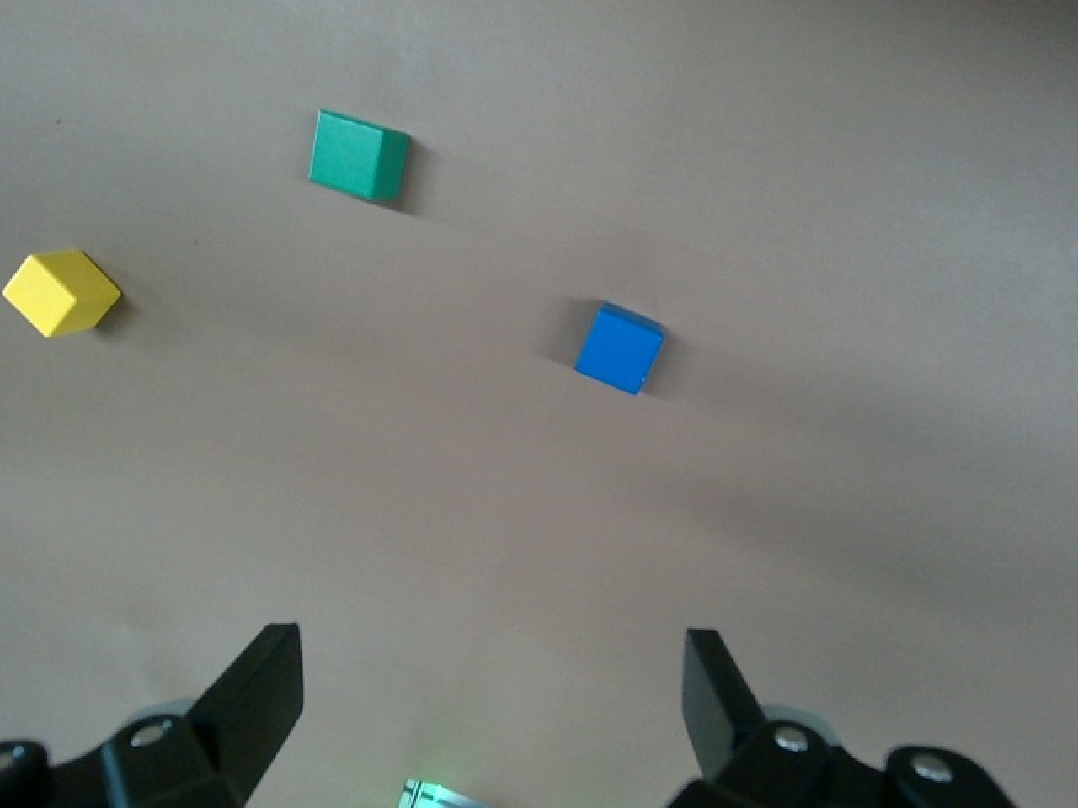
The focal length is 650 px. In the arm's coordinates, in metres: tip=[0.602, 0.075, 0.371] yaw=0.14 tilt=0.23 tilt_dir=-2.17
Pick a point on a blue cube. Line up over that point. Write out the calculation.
Blue cube: at (624, 344)
Going straight down, the gripper lands at: (592, 364)
Gap right in the image ≈ 0.022 m
Gap up in the image ≈ 0.015 m
Image right, in the arm's axes = (cos(yaw), sin(yaw)) = (cos(0.14), sin(0.14)) = (0.990, 0.140)
Image up, in the arm's axes = (-sin(yaw), cos(yaw)) = (-0.140, 0.990)
Move = gap right · image right + gap up · image up = 0.022 · (0.990, 0.140) + 0.015 · (-0.140, 0.990) = (0.020, 0.018) m
Target = tip + move = (0.602, 0.075) + (0.020, 0.018) = (0.622, 0.093) m
Length of the move = √(0.020² + 0.018²) = 0.027 m
Lined up before moving (within 0.02 m)? 0.027 ≥ 0.02, so no
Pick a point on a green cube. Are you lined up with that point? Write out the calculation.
Green cube: at (357, 159)
Going straight down, the gripper lands at: (592, 364)
Gap right in the image ≈ -0.163 m
Gap up in the image ≈ 0.143 m
Image right, in the arm's axes = (cos(yaw), sin(yaw)) = (cos(0.14), sin(0.14)) = (0.990, 0.140)
Image up, in the arm's axes = (-sin(yaw), cos(yaw)) = (-0.140, 0.990)
Move = gap right · image right + gap up · image up = -0.163 · (0.990, 0.140) + 0.143 · (-0.140, 0.990) = (-0.181, 0.119) m
Target = tip + move = (0.602, 0.075) + (-0.181, 0.119) = (0.421, 0.194) m
Length of the move = √((-0.181)² + 0.119²) = 0.217 m
Lined up (within 0.02 m)? 0.217 ≥ 0.02, so no
